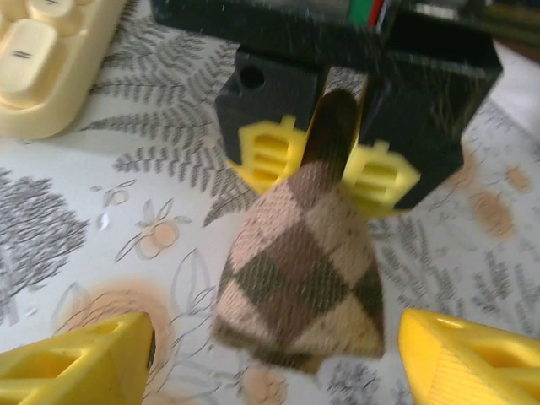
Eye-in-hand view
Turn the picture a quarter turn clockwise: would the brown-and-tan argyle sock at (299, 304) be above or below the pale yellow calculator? below
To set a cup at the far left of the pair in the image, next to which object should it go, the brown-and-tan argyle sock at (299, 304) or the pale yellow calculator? the pale yellow calculator
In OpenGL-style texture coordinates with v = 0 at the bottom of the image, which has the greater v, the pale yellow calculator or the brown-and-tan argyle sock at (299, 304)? the pale yellow calculator
